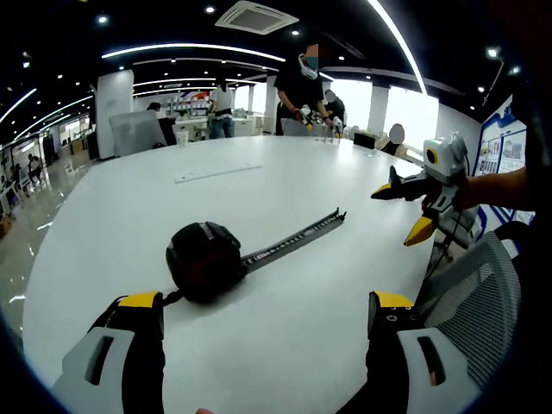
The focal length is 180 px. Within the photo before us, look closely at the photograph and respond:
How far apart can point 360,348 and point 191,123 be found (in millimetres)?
3753

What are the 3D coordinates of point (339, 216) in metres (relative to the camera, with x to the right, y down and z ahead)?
(0.140, 0.014, 0.364)

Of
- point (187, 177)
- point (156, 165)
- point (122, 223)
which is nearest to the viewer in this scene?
point (122, 223)

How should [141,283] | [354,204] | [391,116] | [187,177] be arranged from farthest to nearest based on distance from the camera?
1. [391,116]
2. [187,177]
3. [354,204]
4. [141,283]

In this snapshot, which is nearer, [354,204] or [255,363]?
[255,363]

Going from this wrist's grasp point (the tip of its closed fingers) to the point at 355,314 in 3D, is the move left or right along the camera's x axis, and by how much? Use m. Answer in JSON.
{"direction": "right", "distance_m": 0.105}

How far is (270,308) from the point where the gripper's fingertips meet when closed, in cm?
10.4

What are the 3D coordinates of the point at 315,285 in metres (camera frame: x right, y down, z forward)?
(0.059, 0.104, 0.234)

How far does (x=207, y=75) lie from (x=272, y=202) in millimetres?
7101

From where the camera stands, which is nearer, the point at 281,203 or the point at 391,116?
the point at 281,203

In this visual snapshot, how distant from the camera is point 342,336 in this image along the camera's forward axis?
0.541 ft

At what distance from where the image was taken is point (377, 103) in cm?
419.3

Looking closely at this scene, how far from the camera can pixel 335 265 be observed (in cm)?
26.7

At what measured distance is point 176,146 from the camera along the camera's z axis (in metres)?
0.910

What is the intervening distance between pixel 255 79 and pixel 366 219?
7.156 meters

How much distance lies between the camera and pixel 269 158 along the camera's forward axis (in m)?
0.759

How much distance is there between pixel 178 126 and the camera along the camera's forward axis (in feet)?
8.881

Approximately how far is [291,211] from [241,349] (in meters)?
0.294

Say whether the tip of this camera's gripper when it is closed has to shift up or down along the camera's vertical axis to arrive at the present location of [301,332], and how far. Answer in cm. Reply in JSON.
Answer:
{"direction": "down", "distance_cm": 8.1}

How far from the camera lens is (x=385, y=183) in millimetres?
666

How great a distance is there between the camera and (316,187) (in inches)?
20.71

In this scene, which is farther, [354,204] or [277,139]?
[277,139]

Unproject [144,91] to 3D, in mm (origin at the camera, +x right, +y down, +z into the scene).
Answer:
(-4564, -4219, 4248)

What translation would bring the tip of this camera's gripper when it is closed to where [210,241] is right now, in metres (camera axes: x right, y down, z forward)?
(-0.063, -0.028, 0.053)

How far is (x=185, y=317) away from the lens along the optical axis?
17.1cm

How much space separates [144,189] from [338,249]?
1.706ft

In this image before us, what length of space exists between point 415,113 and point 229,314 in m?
5.915
